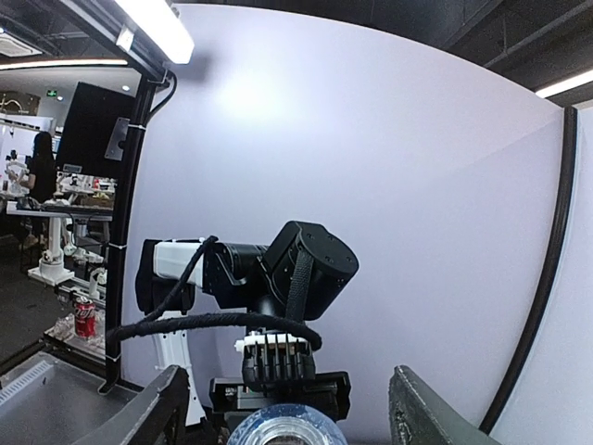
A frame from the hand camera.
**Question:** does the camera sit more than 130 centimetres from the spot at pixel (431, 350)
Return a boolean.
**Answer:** False

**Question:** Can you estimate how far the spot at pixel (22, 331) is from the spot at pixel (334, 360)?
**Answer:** 226.3 centimetres

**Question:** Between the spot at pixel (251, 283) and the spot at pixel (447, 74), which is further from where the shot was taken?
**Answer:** The spot at pixel (447, 74)

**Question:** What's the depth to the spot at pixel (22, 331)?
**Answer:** 161.5 centimetres

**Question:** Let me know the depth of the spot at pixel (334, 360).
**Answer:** 64.0 centimetres

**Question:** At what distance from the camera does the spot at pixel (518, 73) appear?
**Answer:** 235.0 centimetres

